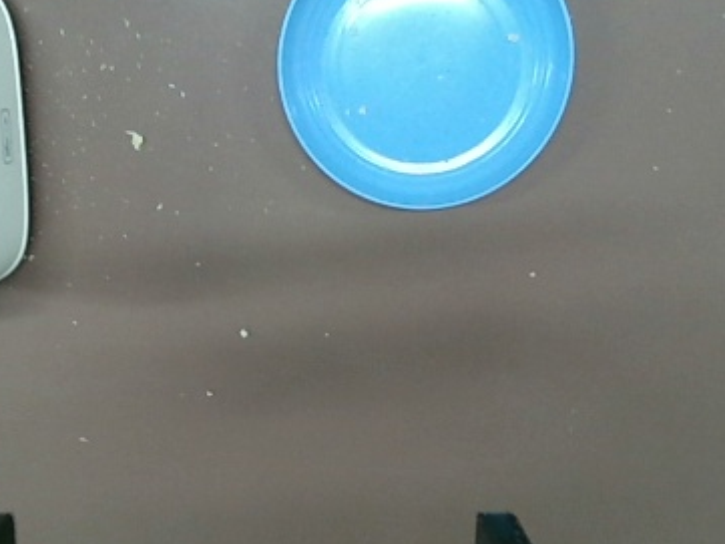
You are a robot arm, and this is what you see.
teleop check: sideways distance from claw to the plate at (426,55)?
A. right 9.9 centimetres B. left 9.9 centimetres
A
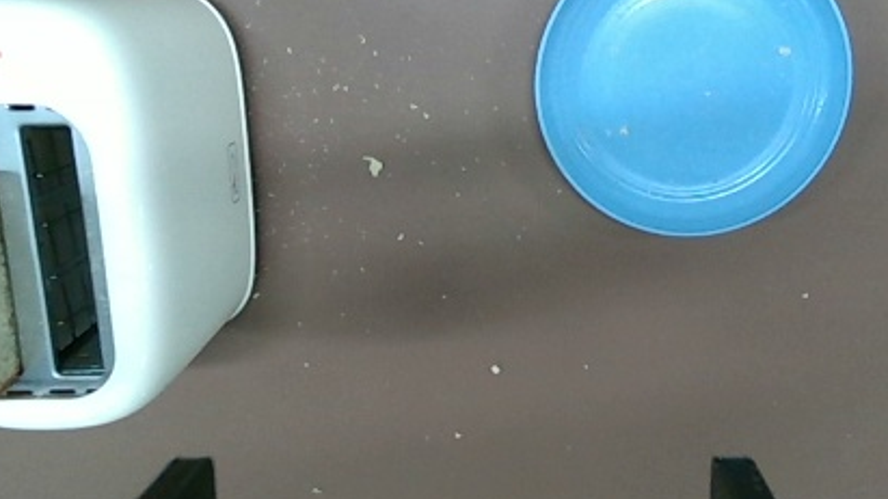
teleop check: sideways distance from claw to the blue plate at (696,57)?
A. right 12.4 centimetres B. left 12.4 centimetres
A
